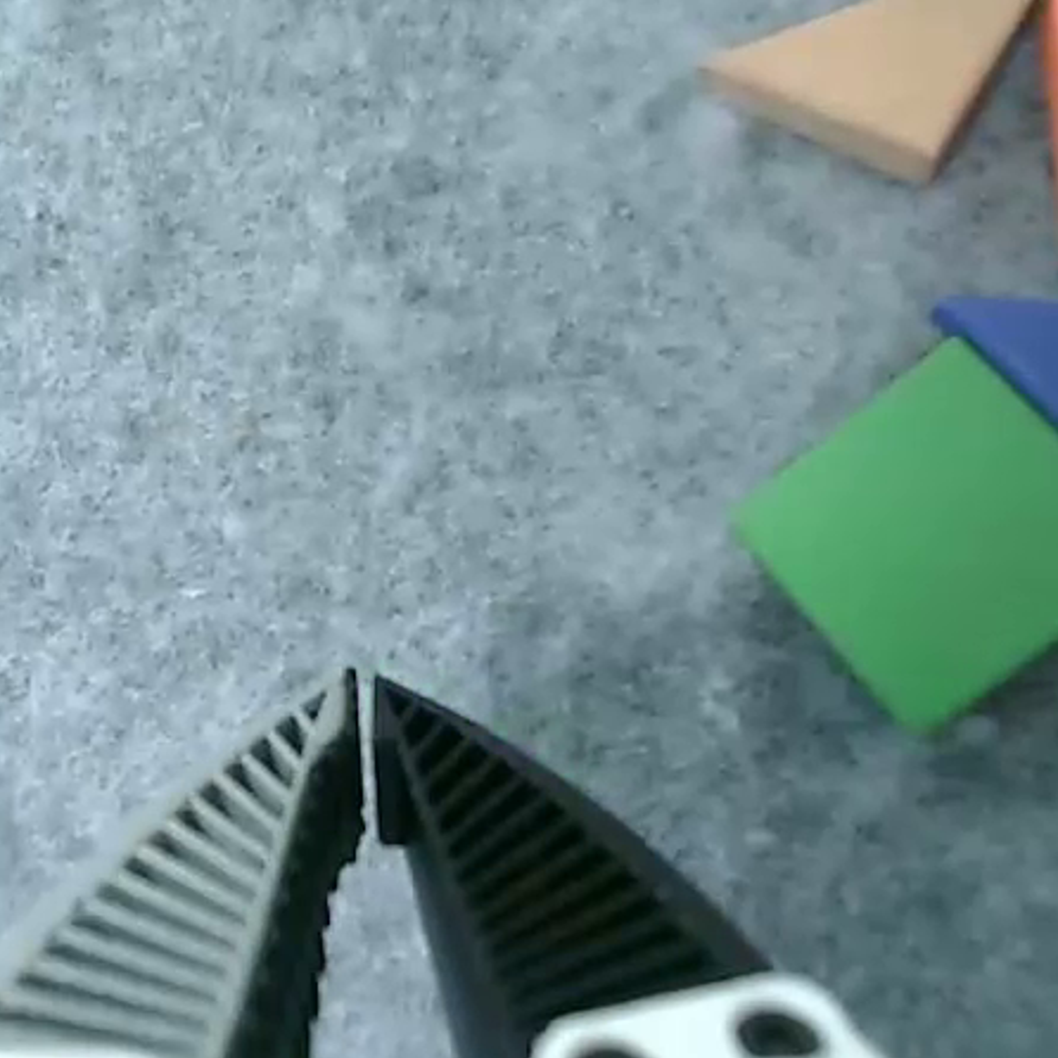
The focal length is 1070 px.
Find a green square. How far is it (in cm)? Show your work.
Pixel: (947, 539)
Opposite edges: (856, 415), (1042, 649)
Size in pixels = √((1042 - 856)² + (649 - 415)²) = 299 px
True size ≈ 3.5 cm
Depth = focal length × true size / size in pixels = 1070 × 3.5 / 299 = 12.5 cm
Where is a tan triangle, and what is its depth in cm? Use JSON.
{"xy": [878, 79], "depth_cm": 14.0}
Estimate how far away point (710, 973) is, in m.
0.085
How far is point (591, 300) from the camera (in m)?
0.154
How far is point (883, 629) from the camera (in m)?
0.129
